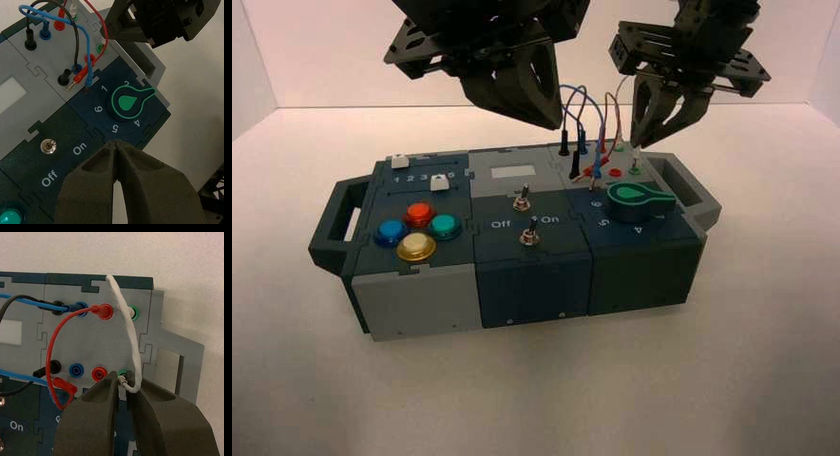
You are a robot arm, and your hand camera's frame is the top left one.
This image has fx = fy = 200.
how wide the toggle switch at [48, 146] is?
approx. 0.017 metres

